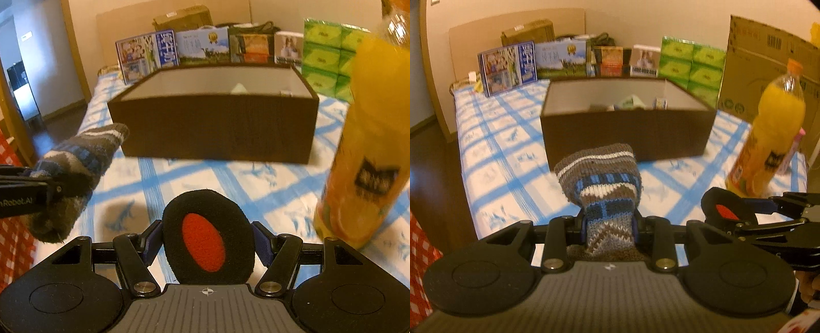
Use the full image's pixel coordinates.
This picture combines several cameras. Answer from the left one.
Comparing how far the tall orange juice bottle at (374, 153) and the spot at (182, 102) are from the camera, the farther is the spot at (182, 102).
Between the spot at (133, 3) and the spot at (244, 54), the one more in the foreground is the spot at (244, 54).
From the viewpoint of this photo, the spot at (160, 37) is 0.86 m away.
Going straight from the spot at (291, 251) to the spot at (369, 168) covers 0.11 m.
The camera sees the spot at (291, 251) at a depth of 0.08 m.
